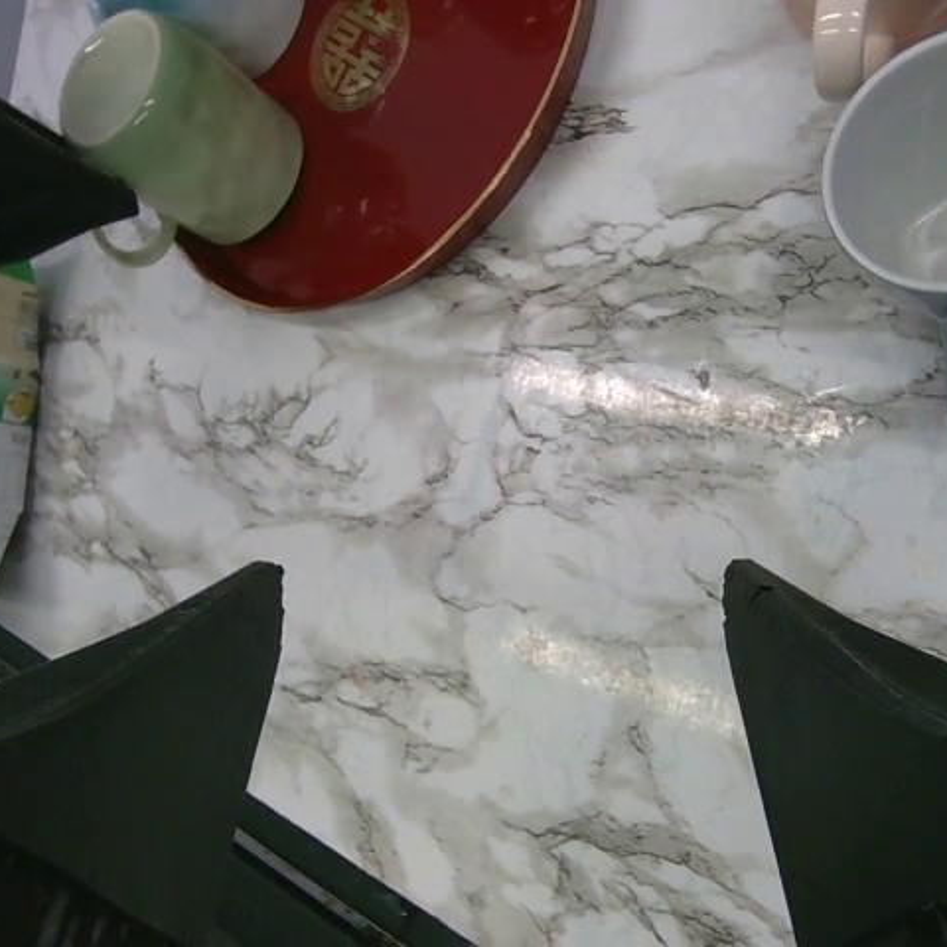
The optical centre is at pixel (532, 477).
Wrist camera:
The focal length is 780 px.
- If the gripper had to move its fingertip point to the green mug, what x, y, z displacement in cm along the camera axes (x right, y down, z forward) would that be?
= [-17.1, -19.5, 21.7]
